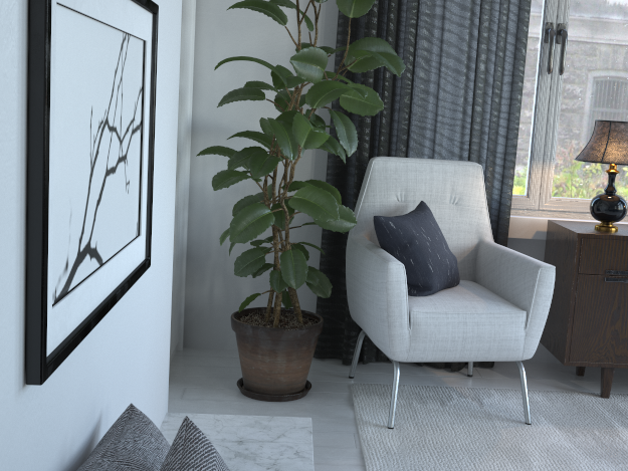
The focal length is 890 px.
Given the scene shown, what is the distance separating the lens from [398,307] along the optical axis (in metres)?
2.72

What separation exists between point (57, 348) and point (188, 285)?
7.94 feet

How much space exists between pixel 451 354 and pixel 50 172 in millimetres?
1923

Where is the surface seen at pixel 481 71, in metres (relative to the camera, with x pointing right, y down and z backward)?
(0.63, -0.61, -3.29)

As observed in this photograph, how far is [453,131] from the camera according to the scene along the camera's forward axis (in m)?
3.33

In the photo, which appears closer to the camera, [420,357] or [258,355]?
[420,357]

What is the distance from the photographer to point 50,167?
3.51 feet

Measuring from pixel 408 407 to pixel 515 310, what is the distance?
1.64ft

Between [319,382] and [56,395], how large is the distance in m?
2.06

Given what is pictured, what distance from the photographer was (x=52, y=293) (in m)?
1.11

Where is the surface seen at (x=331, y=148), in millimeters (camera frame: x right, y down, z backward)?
(56, -280, -2865)

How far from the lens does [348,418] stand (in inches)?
113

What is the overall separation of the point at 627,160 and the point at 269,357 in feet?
4.61

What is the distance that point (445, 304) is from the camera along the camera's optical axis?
2.81 m

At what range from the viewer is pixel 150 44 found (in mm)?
1722

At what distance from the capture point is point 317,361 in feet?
11.5

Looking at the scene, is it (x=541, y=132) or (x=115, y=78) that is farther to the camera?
(x=541, y=132)

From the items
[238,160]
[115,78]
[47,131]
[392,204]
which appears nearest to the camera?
[47,131]

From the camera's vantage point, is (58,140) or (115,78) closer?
(58,140)

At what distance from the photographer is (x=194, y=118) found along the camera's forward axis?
3.47 meters

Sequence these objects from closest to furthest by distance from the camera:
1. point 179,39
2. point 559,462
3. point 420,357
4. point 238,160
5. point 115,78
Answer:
1. point 115,78
2. point 179,39
3. point 559,462
4. point 420,357
5. point 238,160

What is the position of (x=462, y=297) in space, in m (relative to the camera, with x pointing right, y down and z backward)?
(0.49, 0.20, -2.89)

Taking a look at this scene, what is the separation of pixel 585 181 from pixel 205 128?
60.3 inches
